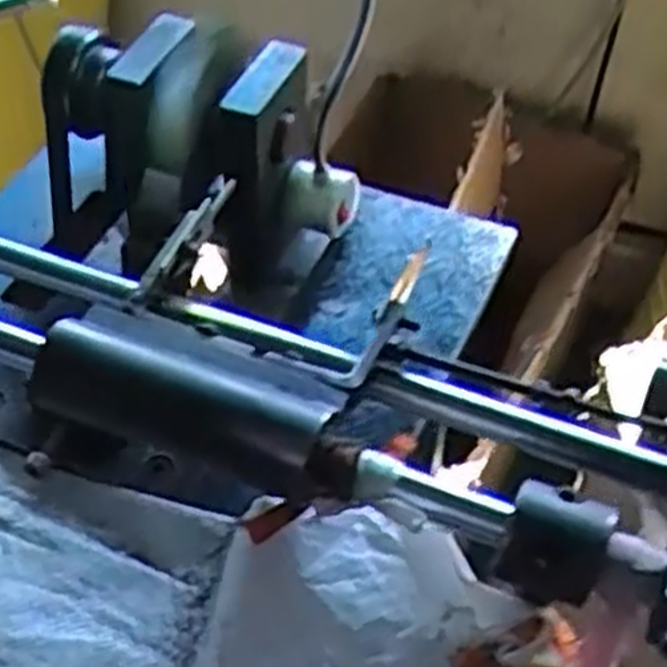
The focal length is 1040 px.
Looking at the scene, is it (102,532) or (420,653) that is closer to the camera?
(420,653)

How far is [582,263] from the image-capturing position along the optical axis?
115.2 centimetres

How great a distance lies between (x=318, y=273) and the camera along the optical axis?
0.623 metres

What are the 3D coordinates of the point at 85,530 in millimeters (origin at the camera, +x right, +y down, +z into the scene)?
(-119, 95, 487)

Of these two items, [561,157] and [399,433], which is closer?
[399,433]

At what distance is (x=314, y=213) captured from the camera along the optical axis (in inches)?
22.95

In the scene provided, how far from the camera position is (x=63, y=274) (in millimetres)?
484

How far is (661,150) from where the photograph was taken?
1359 millimetres

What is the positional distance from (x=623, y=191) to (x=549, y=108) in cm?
13.9

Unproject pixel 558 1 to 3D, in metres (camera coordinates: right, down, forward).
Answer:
(0.267, -0.394, 1.328)

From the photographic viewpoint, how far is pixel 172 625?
17.81 inches

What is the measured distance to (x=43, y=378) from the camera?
0.422 metres

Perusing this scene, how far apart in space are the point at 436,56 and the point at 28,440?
1.021m

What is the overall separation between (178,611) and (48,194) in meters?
0.324

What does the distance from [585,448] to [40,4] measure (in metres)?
0.686

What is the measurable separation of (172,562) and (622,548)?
0.211 meters

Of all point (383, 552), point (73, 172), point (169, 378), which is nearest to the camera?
point (169, 378)

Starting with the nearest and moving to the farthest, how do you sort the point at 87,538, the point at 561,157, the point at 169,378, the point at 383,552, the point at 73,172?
the point at 169,378 → the point at 383,552 → the point at 87,538 → the point at 73,172 → the point at 561,157

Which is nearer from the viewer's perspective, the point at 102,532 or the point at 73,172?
the point at 102,532

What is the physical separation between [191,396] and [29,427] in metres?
0.159

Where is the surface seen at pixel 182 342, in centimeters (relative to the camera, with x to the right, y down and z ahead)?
(-6.3, 0.4, 43.0)

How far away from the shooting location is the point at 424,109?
1.375m

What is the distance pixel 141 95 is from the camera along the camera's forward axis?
55.2 cm
